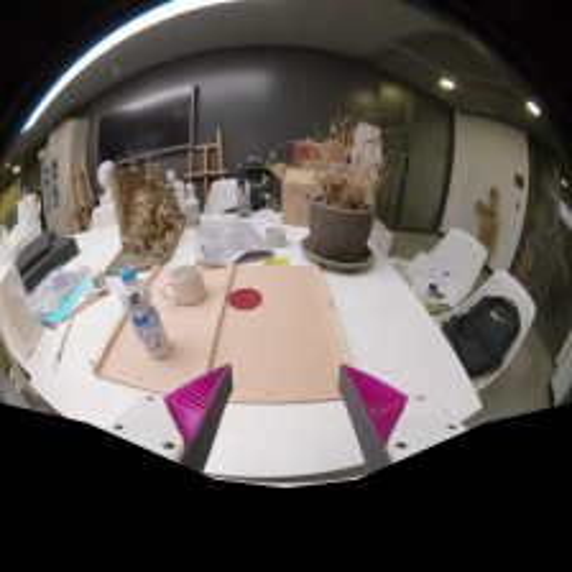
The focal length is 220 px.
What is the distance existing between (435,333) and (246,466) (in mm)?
532

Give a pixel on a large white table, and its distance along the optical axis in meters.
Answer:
(409, 320), 0.529 meters

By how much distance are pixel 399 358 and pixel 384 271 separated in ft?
1.259

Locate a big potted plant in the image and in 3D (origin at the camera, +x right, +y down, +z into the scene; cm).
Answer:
[340,200], at (17.0, -26.9, 66.3)

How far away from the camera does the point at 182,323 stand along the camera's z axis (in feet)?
1.606

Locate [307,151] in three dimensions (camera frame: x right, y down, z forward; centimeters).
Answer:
(20.1, -131.6, 192.6)

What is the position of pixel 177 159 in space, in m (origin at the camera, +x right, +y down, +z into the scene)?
(-1.327, -1.510, 2.134)

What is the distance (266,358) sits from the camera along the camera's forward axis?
1.397 feet

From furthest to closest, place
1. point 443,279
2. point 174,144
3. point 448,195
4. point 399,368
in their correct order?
point 448,195
point 174,144
point 443,279
point 399,368

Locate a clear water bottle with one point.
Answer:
[144, 315]

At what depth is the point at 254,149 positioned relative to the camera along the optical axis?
2242mm

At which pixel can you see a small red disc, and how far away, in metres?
(246,300), 0.574 metres

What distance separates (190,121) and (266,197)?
1.405 m

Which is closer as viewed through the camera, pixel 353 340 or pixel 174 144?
pixel 353 340

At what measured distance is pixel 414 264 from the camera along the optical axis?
1282 mm

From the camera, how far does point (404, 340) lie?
0.469 meters

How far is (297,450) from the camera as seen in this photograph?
27.4 cm

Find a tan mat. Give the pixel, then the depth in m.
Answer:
(269,338), 0.472 m

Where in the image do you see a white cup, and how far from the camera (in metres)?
(185, 282), 0.505 metres

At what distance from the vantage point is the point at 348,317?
535mm

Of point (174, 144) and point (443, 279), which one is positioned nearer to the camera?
point (443, 279)

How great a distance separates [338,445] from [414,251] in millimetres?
2992

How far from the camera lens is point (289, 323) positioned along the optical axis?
514 millimetres
